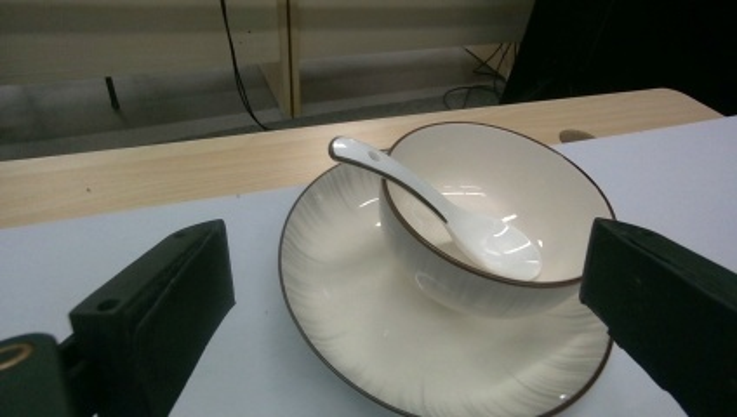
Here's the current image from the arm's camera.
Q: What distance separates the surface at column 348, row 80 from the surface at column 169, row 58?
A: 815 mm.
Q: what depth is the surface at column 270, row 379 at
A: 180 mm.
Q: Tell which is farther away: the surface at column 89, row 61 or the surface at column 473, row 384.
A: The surface at column 89, row 61.
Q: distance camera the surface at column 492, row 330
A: 206 mm.
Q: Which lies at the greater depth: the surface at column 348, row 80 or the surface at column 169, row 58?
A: The surface at column 348, row 80.
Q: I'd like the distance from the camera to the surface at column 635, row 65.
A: 1082 mm.
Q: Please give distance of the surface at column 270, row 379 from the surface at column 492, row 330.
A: 119 mm.
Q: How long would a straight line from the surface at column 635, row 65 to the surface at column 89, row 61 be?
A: 1624 mm.
